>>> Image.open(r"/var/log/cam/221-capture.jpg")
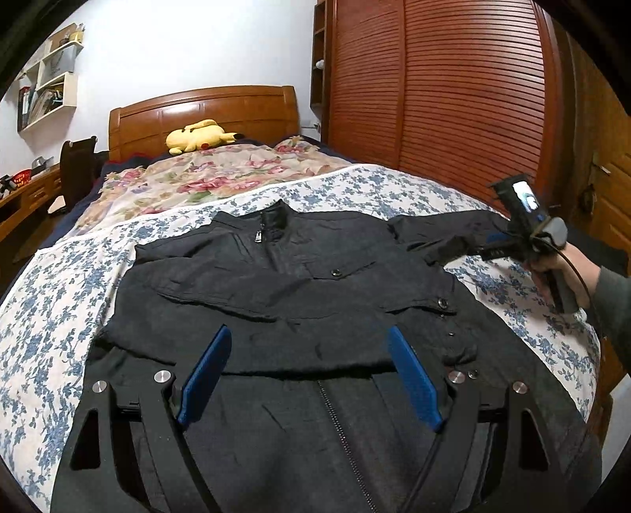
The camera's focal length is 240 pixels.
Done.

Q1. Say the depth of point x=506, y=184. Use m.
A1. 0.250 metres

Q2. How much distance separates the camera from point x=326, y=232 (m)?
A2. 0.465 metres

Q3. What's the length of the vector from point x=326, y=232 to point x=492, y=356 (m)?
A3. 0.355 metres

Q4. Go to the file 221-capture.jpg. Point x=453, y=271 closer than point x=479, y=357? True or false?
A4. False

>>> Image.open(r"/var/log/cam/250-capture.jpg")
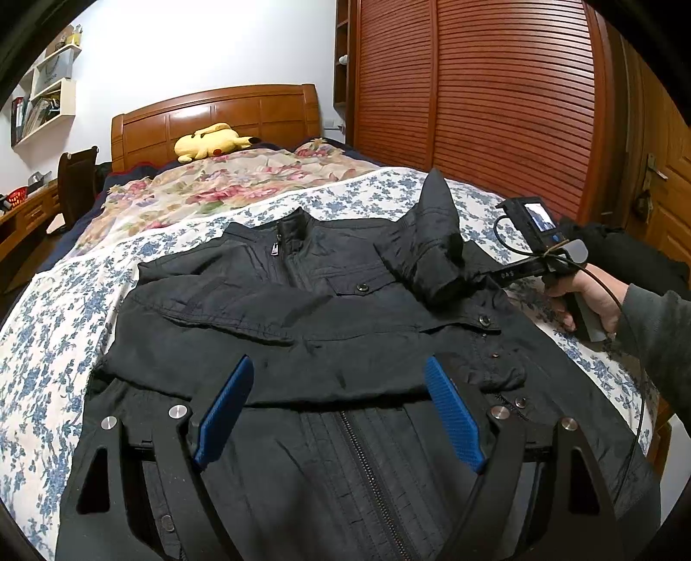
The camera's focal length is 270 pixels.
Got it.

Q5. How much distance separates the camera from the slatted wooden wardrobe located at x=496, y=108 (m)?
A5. 0.593 metres

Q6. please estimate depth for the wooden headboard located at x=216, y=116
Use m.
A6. 1.271 metres

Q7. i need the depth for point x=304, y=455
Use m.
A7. 0.163 metres

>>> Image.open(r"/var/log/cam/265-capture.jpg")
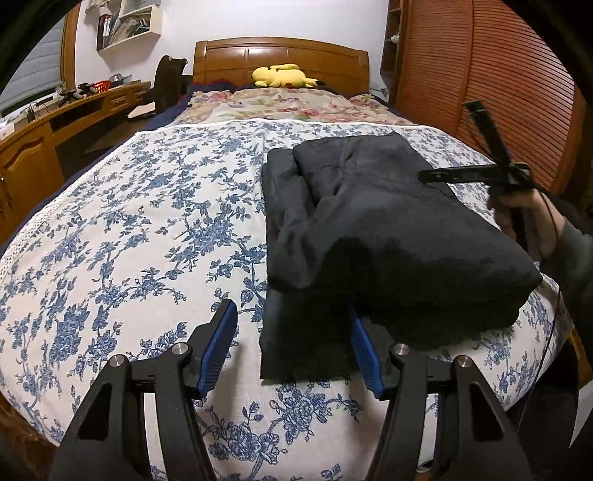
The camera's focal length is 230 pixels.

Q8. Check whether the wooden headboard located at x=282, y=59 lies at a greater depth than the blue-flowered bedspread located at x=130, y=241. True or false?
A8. True

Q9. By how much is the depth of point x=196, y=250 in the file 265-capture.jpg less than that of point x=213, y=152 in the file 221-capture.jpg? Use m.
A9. 1.024 metres

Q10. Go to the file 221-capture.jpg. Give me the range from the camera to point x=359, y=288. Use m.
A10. 0.332 metres

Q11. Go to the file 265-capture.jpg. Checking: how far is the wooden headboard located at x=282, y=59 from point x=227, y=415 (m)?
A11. 1.971 metres

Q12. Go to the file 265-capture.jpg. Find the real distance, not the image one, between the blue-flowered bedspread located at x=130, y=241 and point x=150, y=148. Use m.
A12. 0.403 metres

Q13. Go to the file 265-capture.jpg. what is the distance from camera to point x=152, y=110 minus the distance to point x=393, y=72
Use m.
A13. -0.307 metres

